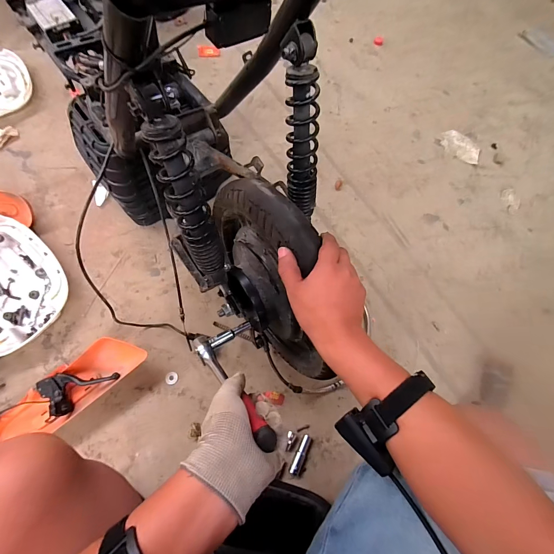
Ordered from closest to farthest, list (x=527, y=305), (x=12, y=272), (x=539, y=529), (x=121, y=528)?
(x=539, y=529), (x=121, y=528), (x=12, y=272), (x=527, y=305)

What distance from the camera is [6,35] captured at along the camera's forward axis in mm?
1120

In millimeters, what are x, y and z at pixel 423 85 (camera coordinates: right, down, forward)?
(530, -692, 1090)

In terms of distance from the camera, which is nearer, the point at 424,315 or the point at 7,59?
the point at 424,315

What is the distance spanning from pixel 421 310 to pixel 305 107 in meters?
0.61

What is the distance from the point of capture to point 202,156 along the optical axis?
56.7 centimetres

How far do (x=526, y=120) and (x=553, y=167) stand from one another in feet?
0.65

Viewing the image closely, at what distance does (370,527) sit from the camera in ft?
1.11

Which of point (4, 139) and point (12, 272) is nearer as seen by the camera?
point (12, 272)

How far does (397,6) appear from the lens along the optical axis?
1314 mm

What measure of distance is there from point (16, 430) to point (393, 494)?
75.2 cm

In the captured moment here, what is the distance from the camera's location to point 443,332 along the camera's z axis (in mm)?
794

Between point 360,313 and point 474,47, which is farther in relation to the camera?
point 474,47

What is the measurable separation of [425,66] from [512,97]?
0.33 metres

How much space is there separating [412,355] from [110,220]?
0.89 metres

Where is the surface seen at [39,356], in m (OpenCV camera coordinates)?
(-0.554, 0.186, 0.704)

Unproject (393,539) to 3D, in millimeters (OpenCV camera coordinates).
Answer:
(124, 280, 321)

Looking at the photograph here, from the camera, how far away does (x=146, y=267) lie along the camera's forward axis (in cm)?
79.5

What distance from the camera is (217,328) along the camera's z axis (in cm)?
74.0

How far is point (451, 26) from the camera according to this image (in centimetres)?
127.4

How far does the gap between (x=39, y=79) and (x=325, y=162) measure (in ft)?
3.24

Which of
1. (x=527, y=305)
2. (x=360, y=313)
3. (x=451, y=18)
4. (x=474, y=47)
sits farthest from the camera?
(x=451, y=18)

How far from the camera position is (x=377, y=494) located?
1.142ft
